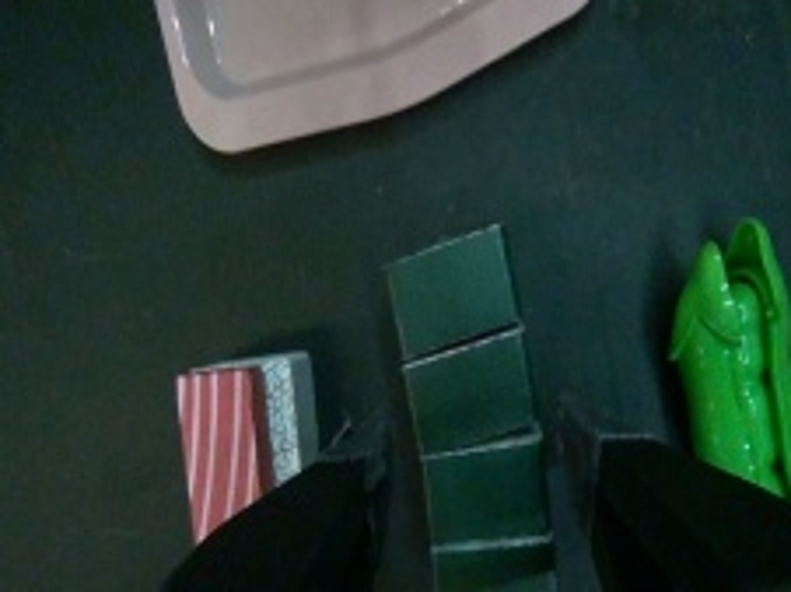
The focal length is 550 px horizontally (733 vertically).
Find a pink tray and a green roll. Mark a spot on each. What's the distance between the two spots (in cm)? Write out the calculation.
Pink tray: pixel (355, 29), depth ≈ 18.3 cm
Green roll: pixel (467, 429), depth ≈ 16.1 cm
Difference across the image ≈ 10.5 cm
Depth difference = 18.3 − 16.1 = 2.2 cm
Total distance = √(difference across the image² + depth difference²) = √(10.5² + 2.2²) = 10.7 cm
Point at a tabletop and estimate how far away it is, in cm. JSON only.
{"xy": [106, 310], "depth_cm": 19.9}
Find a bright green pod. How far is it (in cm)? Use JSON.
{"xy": [740, 359], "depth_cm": 16.1}
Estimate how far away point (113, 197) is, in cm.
19.6
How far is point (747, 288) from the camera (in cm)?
16.3
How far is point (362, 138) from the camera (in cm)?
18.8
